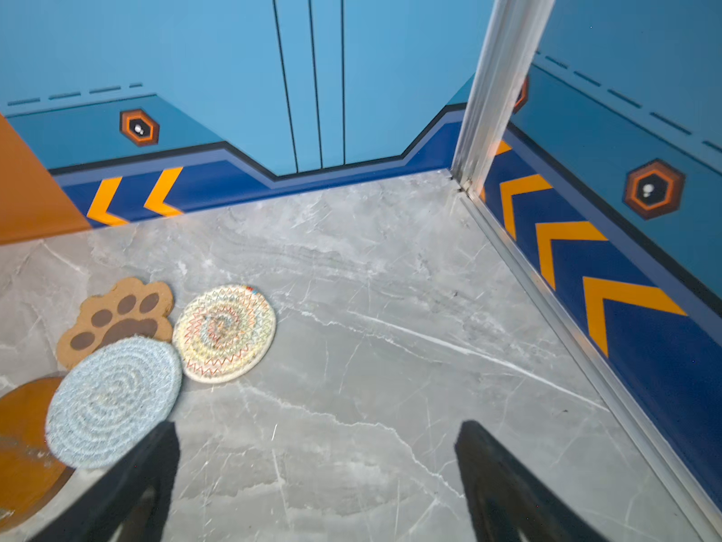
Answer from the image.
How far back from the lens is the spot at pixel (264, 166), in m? Close to 0.426 m.
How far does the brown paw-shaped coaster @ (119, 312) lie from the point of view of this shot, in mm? 307 mm, roughly.
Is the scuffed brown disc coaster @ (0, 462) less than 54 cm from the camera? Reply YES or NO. YES
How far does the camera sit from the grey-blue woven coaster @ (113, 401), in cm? Around 24.6 cm.
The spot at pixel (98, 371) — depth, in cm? 25.8 cm, roughly.
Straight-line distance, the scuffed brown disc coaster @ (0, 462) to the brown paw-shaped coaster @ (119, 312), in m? Estimated: 0.141 m.
